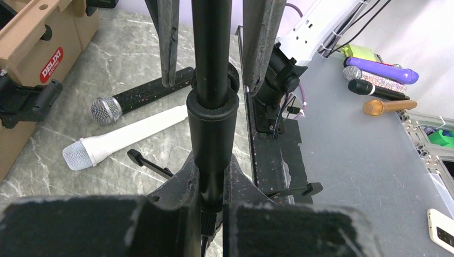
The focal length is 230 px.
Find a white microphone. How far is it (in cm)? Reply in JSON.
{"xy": [90, 150], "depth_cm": 35.6}
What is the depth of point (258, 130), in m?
0.520
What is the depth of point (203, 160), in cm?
10.0
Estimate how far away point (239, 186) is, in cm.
9.1
